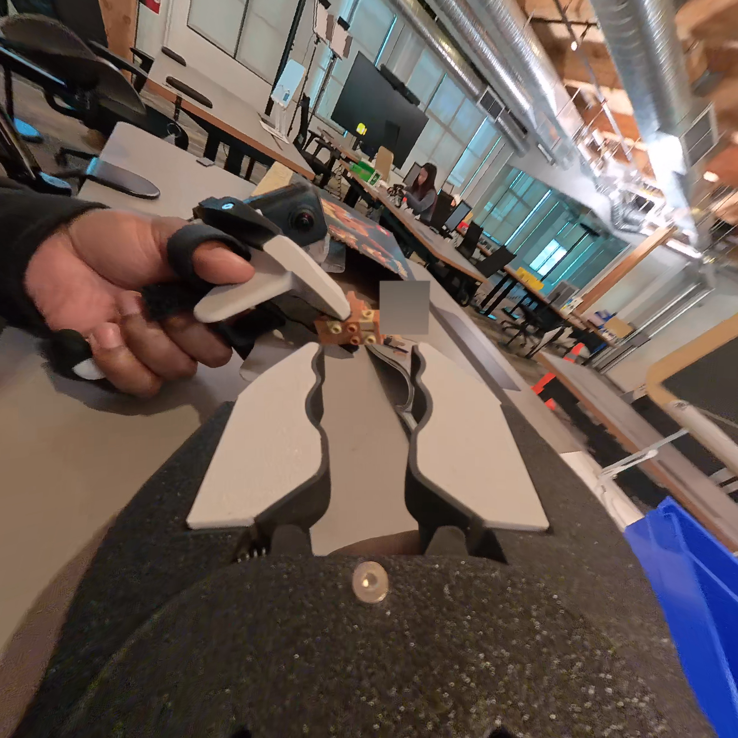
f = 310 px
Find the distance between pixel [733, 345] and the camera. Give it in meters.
Roughly 0.445m.
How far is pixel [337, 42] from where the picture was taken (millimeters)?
Roughly 3758mm.
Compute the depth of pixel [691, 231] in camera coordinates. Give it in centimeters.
Roughly 453.7cm.
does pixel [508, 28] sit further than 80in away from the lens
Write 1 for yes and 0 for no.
1
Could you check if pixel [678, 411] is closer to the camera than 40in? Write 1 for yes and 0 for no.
1
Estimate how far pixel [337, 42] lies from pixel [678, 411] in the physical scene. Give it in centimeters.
Roughly 527.3cm.
